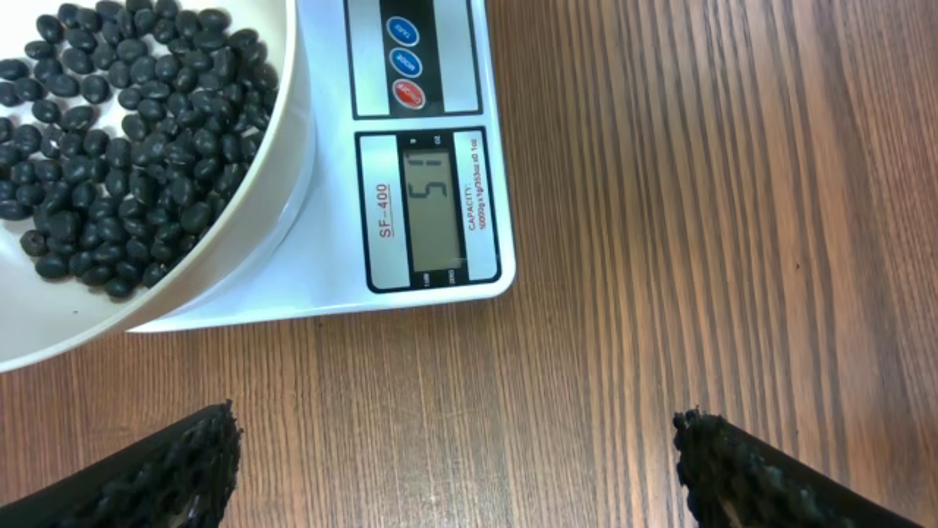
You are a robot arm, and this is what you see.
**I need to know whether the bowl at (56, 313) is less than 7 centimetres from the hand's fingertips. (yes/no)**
No.

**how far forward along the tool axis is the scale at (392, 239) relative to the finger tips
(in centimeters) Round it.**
Approx. 11 centimetres.

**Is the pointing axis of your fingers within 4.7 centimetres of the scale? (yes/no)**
Yes.

